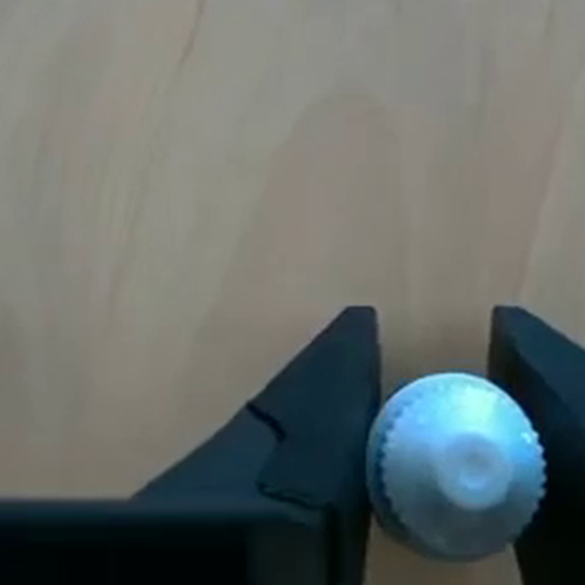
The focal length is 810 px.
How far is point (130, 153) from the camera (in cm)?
12.4
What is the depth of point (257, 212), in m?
0.12
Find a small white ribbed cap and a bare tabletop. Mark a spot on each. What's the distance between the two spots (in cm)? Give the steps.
Small white ribbed cap: pixel (459, 464), depth ~ 7.6 cm
Bare tabletop: pixel (297, 70), depth ~ 12.7 cm
Difference in the image plane ~ 4.9 cm
Depth difference = 12.7 - 7.6 = 5.1 cm
Distance = sqrt(difference in the image plane**2 + depth difference**2) = sqrt(4.9**2 + 5.1**2) = 7.1 cm
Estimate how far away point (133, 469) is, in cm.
11.0
